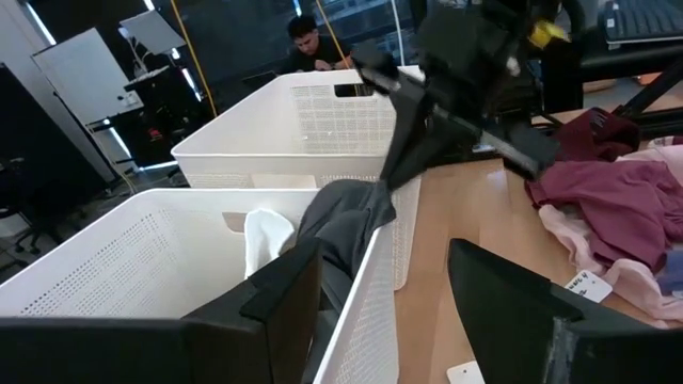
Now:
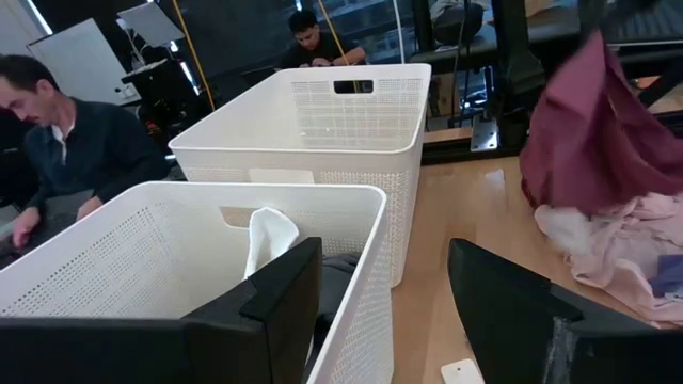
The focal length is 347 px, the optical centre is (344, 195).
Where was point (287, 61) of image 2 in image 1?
[288, 65]
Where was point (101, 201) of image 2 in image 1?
[106, 207]
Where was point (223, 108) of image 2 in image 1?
[224, 114]
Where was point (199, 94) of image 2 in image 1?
[200, 100]
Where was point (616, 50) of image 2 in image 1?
[616, 48]
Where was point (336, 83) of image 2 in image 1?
[337, 87]
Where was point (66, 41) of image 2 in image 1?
[69, 50]
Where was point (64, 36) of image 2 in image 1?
[67, 46]
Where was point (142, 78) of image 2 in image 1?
[144, 85]
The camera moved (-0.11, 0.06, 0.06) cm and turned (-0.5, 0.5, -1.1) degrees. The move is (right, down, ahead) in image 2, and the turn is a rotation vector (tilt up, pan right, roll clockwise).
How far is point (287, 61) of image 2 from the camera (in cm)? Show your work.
Same point in image 1: (288, 65)
Lens distortion: small
Corrected for the turn = (288, 65) rotated by (0.5, -0.5, 1.1) degrees = (287, 60)
Shift in y = 60 - 61 = -1 px, too small to triangulate
Depth by eye: about 267.1 cm
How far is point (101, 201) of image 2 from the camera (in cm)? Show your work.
Same point in image 1: (106, 207)
Lens distortion: small
Corrected for the turn = (106, 207) rotated by (0.5, -0.5, 1.1) degrees = (101, 199)
Shift in y = 199 - 201 = -2 px, too small to triangulate
Depth by eye: about 134.7 cm
